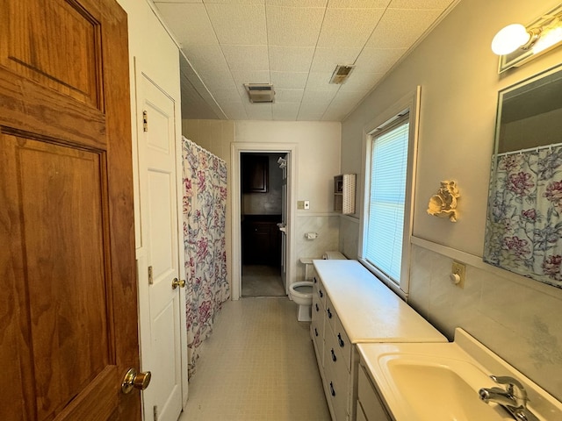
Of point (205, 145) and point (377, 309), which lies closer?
point (377, 309)

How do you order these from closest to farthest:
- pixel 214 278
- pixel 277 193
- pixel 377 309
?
pixel 377 309 → pixel 214 278 → pixel 277 193

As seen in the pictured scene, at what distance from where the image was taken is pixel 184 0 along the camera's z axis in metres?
1.21

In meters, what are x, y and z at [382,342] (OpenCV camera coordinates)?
(0.47, 0.61, 1.17)

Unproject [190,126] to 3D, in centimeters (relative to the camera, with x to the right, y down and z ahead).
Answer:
(-112, -105, 316)

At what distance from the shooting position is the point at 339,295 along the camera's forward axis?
65.6 inches

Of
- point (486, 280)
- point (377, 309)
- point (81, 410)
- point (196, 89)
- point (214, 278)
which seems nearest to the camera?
point (81, 410)

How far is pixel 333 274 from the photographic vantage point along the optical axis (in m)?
2.06

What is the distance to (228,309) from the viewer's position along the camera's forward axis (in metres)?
3.12

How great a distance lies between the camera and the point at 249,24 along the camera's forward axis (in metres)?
1.38

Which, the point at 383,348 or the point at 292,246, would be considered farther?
the point at 292,246

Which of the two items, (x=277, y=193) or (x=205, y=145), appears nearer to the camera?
(x=205, y=145)

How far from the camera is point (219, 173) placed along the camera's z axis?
2844 millimetres

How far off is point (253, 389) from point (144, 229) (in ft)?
4.89

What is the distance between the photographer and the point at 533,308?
84cm

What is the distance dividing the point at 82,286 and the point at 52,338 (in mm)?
120

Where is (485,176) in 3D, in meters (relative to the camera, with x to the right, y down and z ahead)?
(0.85, -0.14, 1.05)

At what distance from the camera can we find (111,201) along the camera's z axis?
0.71m

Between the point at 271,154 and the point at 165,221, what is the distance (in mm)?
3836

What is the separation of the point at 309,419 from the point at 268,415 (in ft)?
0.89

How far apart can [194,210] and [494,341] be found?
191cm

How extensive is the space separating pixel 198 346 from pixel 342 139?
107 inches

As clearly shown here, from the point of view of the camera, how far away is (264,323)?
9.21 ft
